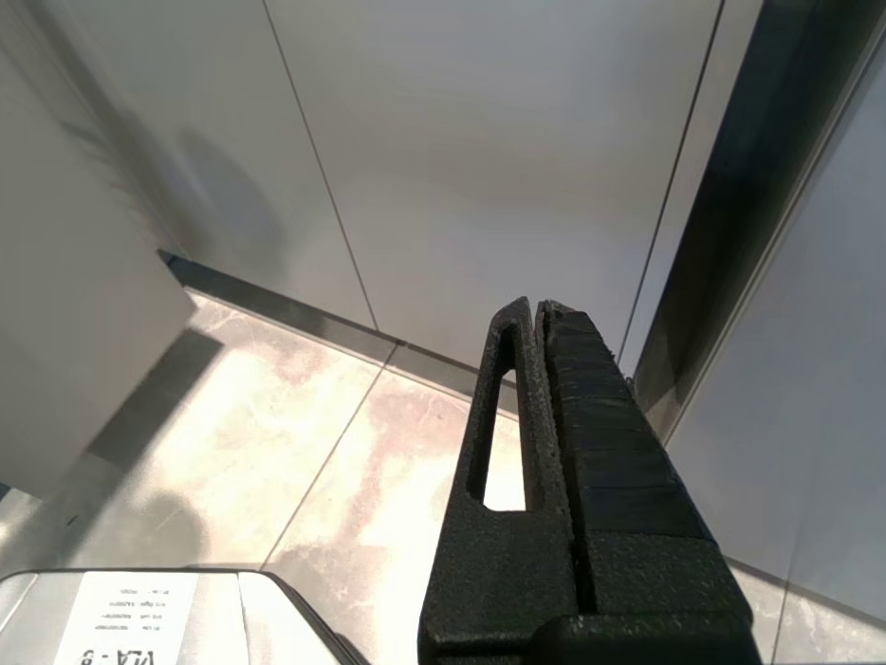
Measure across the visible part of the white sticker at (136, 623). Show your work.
Actual size ~ 10.3 cm
Edge pixels: (67, 623), (185, 623)
Size in pixels = 185 - 67 = 118 px
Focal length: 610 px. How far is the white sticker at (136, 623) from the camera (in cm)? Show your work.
Distance from the camera = focal length * actual size / size in pixels = 610 * 10.3 / 118 = 53.2 cm
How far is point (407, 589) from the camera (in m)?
0.764
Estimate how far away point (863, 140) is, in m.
0.251
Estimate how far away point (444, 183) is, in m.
0.522
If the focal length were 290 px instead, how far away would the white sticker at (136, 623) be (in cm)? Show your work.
Distance from the camera = focal length * actual size / size in pixels = 290 * 10.3 / 118 = 25.3 cm
